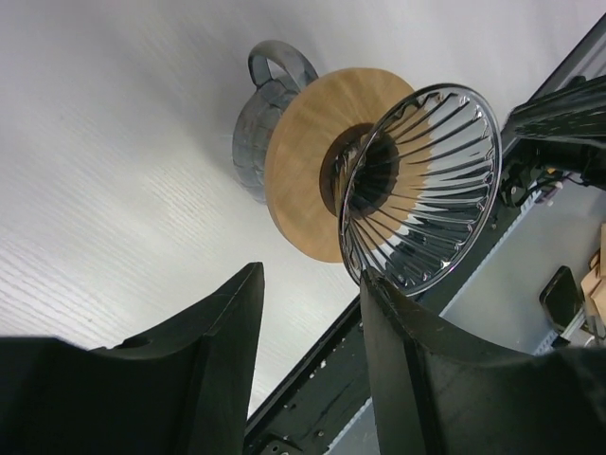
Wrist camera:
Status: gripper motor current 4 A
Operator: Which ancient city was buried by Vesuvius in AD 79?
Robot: Pompeii
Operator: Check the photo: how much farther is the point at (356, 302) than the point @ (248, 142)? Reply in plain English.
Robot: It's 13.2 cm farther away.
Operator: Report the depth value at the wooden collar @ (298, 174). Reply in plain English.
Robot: 20.6 cm from the camera.
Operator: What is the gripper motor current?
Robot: The gripper motor current is 4 A.
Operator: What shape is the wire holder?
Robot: An open cone
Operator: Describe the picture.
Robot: A gripper is above a pale table, near a glass vessel with a handle, a round wooden piece and a ribbed metal cone on top.
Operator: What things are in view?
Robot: Glass vessel, wooden disc, wire cone, dark gripper fingers, pale table
